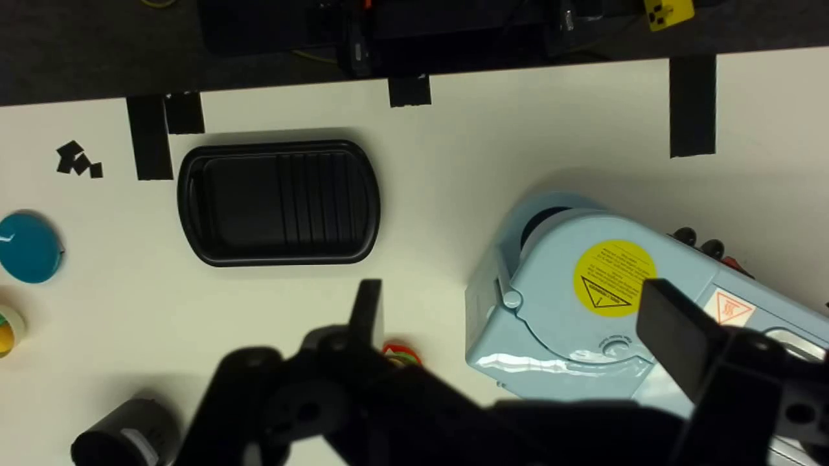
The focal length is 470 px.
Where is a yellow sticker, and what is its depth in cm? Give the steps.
Pixel: (614, 267)
Edge pixels: (593, 312), (631, 242)
Size in the image = √((631 - 593)² + (312 - 242)²) = 80 px
Physical size ≈ 6.5 cm
Depth = focal length × physical size / size in the image = 470 × 6.5 / 80 = 38.2 cm
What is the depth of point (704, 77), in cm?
54.0
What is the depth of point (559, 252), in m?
0.391
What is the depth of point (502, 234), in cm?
58.5
